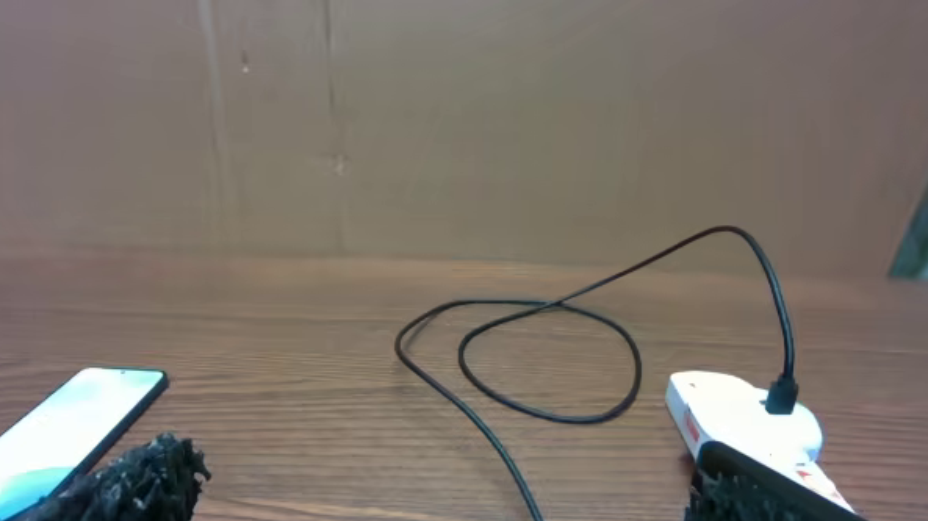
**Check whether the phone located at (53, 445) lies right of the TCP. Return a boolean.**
false

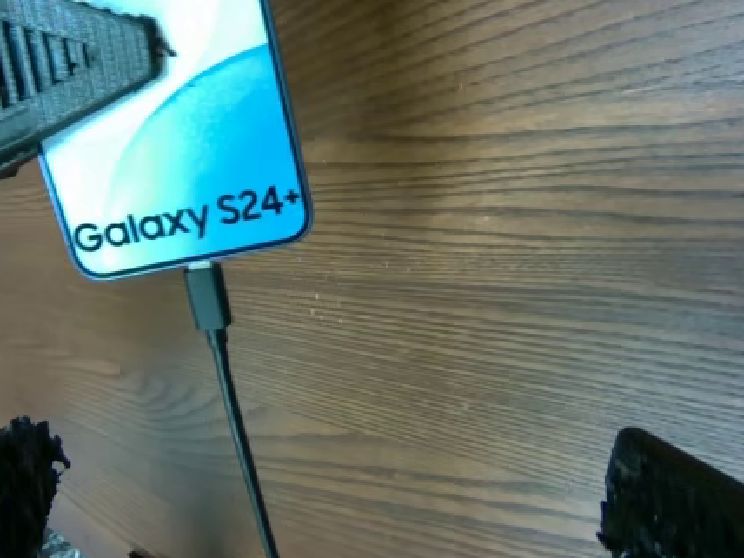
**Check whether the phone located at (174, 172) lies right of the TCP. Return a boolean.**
false

